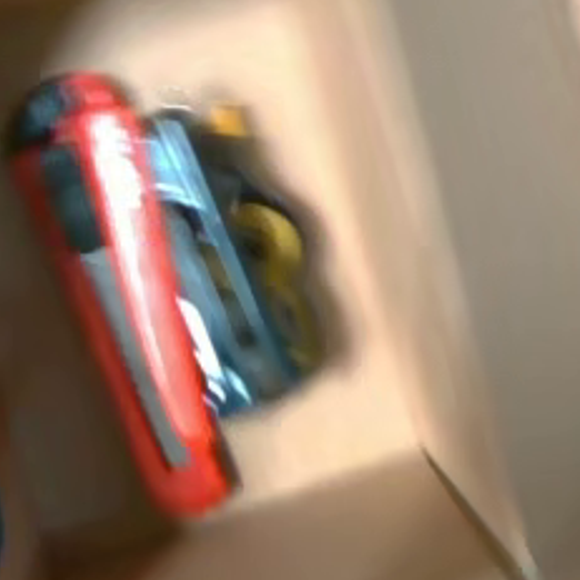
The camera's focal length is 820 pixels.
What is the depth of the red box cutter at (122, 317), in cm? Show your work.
True size ~ 14.6 cm
Edge pixels: (56, 78), (177, 516)
Apparent size = sqrt((177 - 56)**2 + (516 - 78)**2) = 454 px
Depth = focal length * true size / apparent size = 820 * 14.6 / 454 = 26.4 cm
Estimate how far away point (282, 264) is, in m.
0.263
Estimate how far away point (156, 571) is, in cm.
25.2
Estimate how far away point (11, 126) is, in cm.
26.2
